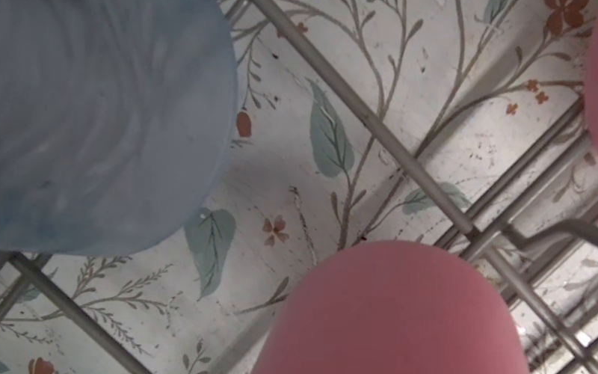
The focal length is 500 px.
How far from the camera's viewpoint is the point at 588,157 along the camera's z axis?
0.551ft

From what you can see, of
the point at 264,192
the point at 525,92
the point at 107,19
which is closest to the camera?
the point at 107,19

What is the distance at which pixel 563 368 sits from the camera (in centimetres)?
17.6

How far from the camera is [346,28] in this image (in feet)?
0.59

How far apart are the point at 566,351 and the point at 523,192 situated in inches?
2.39

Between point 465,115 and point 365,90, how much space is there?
36mm

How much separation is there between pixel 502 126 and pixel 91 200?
0.13 metres

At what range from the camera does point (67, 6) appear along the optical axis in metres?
0.10

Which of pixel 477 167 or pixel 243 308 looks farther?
pixel 243 308

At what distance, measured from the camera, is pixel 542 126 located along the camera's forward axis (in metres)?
0.17

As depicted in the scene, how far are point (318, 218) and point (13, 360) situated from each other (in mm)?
139

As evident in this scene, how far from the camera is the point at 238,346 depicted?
0.654ft

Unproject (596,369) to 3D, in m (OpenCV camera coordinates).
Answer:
(0.115, 0.065, 0.173)

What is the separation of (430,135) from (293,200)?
2.15 inches

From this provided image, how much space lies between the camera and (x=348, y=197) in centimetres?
18.6

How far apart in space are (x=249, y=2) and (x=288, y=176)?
0.185 feet

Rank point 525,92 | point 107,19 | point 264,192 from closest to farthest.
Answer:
point 107,19, point 525,92, point 264,192

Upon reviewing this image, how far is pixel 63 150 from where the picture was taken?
0.10m

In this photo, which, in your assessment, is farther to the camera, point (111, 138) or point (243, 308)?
point (243, 308)

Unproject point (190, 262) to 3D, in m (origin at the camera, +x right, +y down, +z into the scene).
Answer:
(-0.040, 0.028, 0.200)

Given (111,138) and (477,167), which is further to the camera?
(477,167)

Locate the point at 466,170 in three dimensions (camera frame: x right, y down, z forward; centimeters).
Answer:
(6.1, -0.5, 17.7)

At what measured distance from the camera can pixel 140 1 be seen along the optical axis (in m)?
0.11
